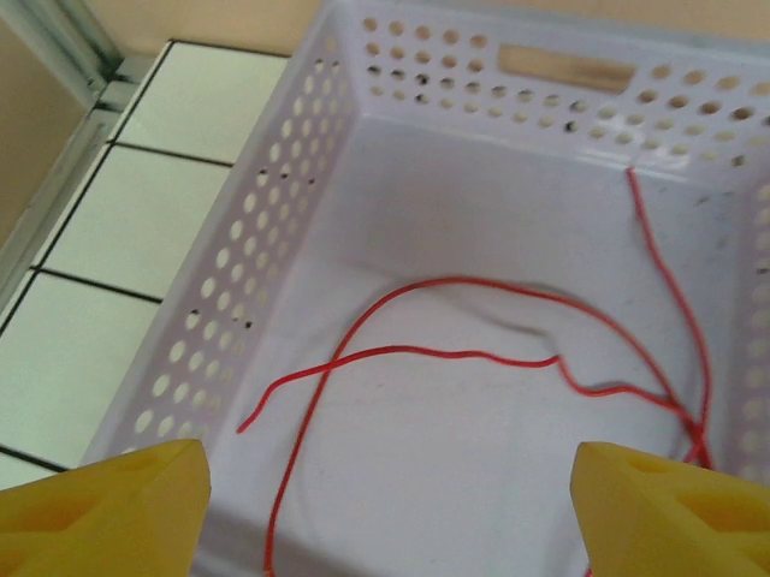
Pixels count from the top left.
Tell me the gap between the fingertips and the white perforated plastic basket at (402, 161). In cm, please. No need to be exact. 23
